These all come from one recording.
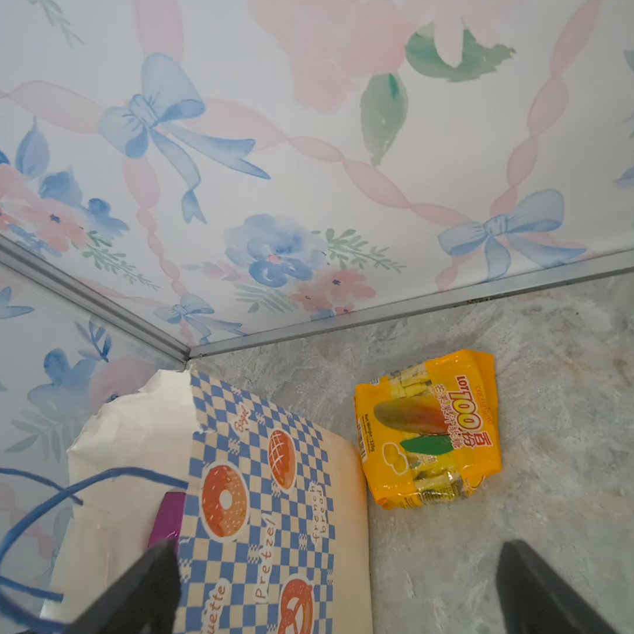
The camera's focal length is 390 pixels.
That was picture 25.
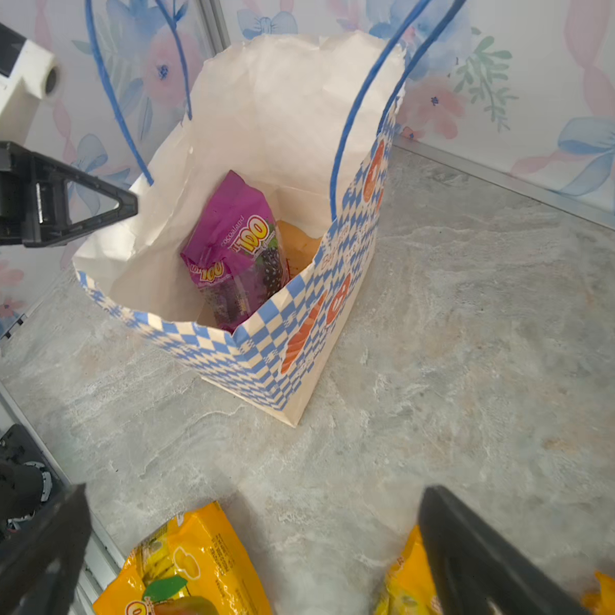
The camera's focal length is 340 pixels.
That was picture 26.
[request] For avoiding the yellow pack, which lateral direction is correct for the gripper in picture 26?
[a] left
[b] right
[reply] b
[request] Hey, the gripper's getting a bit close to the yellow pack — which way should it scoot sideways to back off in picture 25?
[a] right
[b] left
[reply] b
